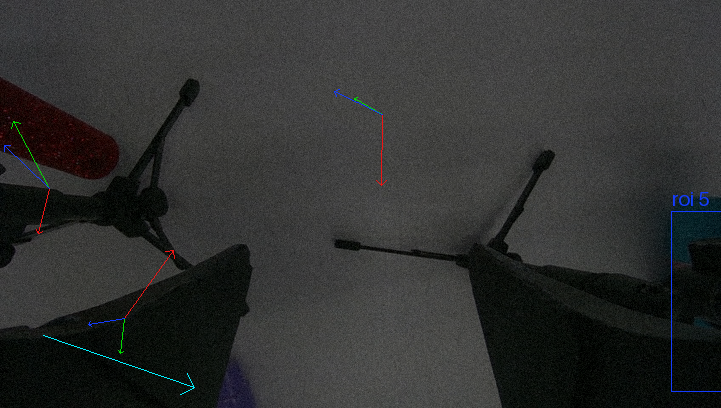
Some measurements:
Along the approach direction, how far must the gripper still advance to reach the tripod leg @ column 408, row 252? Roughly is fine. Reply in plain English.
Close to 10 centimeters.
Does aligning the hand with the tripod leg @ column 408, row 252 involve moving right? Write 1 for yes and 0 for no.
1
